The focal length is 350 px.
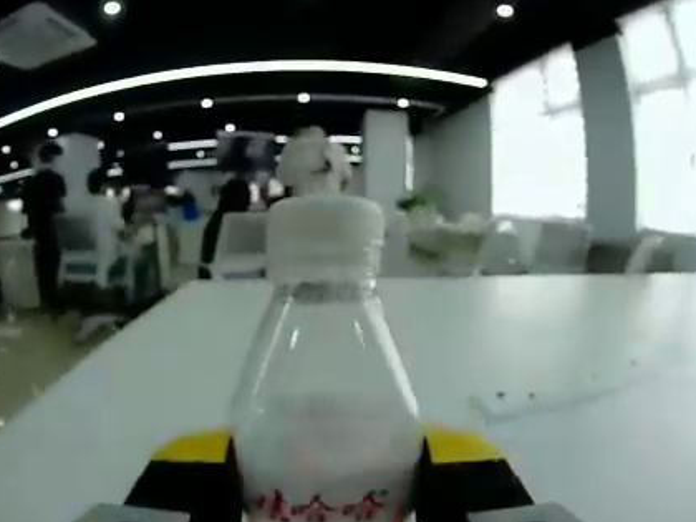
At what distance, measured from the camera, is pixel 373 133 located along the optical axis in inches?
213.13

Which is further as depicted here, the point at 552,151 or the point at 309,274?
the point at 552,151

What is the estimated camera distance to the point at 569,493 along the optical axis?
162mm

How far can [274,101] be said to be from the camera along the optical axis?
4955 millimetres

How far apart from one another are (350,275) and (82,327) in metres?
2.92

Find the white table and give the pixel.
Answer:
(609, 391)

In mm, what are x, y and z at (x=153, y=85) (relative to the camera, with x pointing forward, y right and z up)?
(3825, -2584, 2441)

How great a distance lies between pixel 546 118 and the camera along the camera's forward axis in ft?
10.08

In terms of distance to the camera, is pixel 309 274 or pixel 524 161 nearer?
pixel 309 274

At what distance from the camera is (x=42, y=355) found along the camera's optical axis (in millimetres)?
1820

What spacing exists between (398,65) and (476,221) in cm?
202.8

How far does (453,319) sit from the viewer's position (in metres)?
0.55

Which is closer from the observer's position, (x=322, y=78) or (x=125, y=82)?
(x=125, y=82)

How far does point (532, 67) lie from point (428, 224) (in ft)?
7.53

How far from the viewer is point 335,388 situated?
3.05 inches

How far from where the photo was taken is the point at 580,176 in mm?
2681

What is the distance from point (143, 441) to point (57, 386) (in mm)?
160

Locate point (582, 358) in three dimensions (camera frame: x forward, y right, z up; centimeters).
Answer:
(37.0, 30.6, -12.0)
